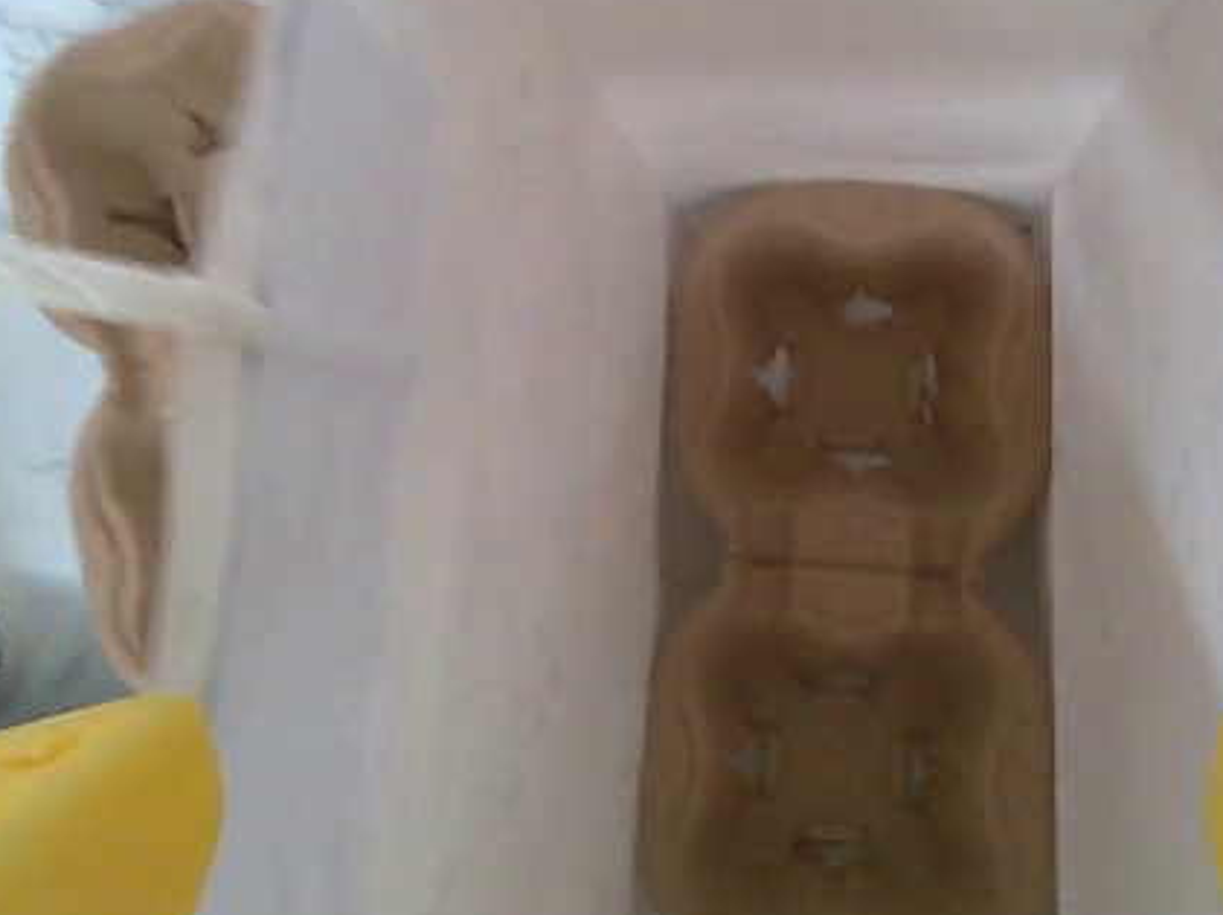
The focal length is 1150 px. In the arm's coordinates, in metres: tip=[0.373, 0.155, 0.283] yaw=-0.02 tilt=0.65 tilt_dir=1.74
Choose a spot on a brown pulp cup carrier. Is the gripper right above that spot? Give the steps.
Brown pulp cup carrier: at (852, 756)
Going straight down, the gripper lands at: (832, 621)
Gap right in the picture ≈ 0.004 m
Gap up in the picture ≈ -0.039 m
Picture right, in the arm's axes = (cos(yaw), sin(yaw)) = (cos(-0.02), sin(-0.02)) = (1.000, -0.020)
Picture up, in the arm's axes = (-sin(yaw), cos(yaw)) = (0.020, 1.000)
Move = gap right × picture right + gap up × picture up = 0.004 × (1.000, -0.020) + (-0.039) × (0.020, 1.000) = (0.003, -0.039) m
New position = tip + move = (0.373, 0.155) + (0.003, -0.039) = (0.376, 0.116) m
Length of the move = √(0.003² + (-0.039)²) = 0.039 m
Lined up (within 0.02 m)? 0.039 ≥ 0.02, so no
